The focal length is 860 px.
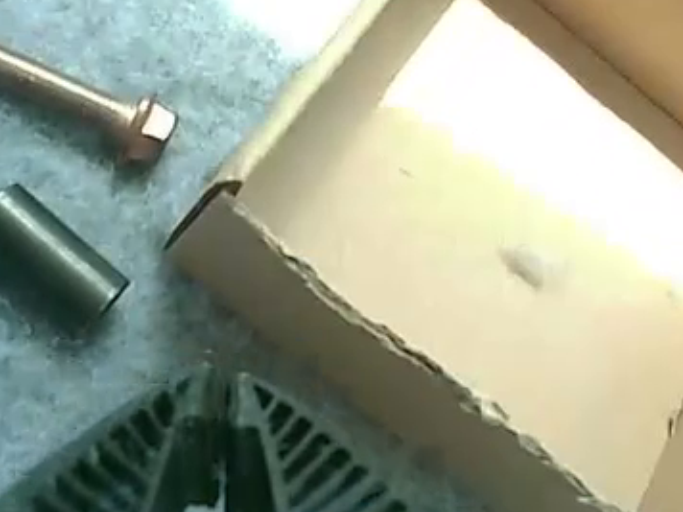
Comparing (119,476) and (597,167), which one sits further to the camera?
(597,167)

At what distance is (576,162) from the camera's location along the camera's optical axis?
27.2cm

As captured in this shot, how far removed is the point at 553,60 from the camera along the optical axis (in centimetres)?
28.1

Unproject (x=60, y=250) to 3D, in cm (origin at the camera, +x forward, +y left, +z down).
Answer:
(18.3, 6.1, -0.1)

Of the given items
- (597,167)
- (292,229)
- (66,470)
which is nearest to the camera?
(66,470)

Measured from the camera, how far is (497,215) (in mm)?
254

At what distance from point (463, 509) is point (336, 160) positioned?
0.097m

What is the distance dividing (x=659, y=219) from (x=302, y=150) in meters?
0.121

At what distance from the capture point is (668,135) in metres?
0.292

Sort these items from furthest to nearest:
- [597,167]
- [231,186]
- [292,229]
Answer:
[597,167] → [292,229] → [231,186]

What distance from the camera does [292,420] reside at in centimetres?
11.4

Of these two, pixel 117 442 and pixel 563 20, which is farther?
pixel 563 20

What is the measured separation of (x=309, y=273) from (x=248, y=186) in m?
0.060

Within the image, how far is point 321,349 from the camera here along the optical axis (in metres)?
0.196

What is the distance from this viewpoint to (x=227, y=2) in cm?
23.7

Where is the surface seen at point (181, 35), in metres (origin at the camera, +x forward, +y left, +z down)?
(0.228, 0.043, -0.059)

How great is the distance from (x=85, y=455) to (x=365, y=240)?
0.455 ft

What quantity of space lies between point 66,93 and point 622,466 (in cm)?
17.9

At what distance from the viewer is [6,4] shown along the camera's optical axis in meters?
0.209

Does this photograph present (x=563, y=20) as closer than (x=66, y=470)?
No

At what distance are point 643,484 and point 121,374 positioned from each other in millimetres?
148

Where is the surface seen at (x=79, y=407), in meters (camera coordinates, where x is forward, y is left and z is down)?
(0.191, 0.058, 0.034)

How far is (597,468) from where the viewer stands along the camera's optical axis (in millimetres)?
244
